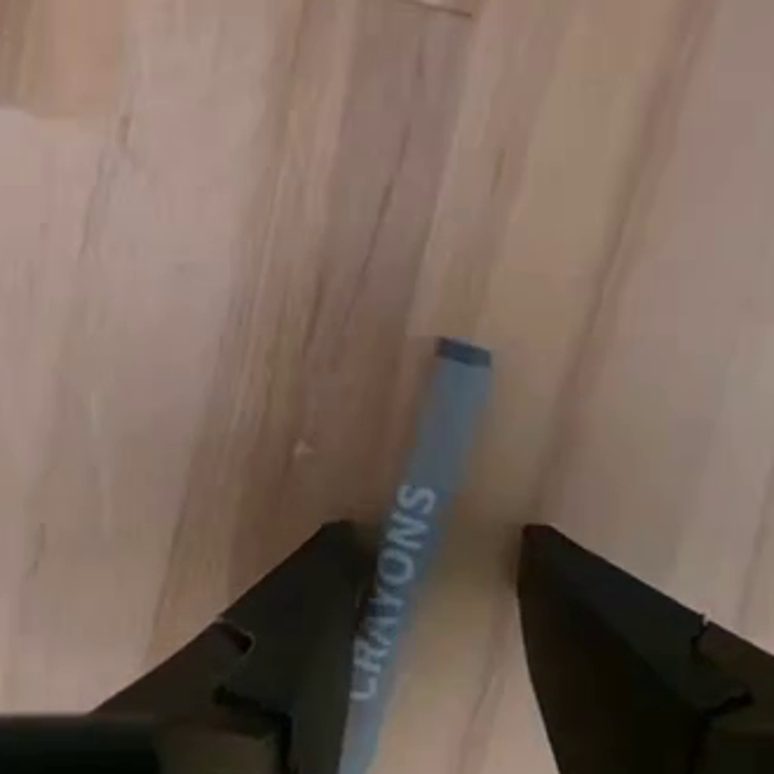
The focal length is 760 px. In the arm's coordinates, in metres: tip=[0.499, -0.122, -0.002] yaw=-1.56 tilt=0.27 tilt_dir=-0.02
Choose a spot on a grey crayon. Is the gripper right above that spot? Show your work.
Grey crayon: at (402, 538)
Where the gripper would land: (444, 555)
Gap right in the picture ≈ -0.006 m
Gap up in the picture ≈ 0.004 m
Picture right, in the arm's axes = (cos(yaw), sin(yaw)) = (cos(-1.56), sin(-1.56)) = (0.011, -1.000)
Picture up, in the arm's axes = (-sin(yaw), cos(yaw)) = (1.000, 0.011)
Move = gap right × picture right + gap up × picture up = -0.006 × (0.011, -1.000) + 0.004 × (1.000, 0.011) = (0.004, 0.006) m
Goal = tip + move = (0.499, -0.122) + (0.004, 0.006) = (0.503, -0.116) m
Distance to move = √(0.004² + 0.006²) = 0.007 m
Lined up (within 0.02 m)? 0.007 < 0.02, so yes
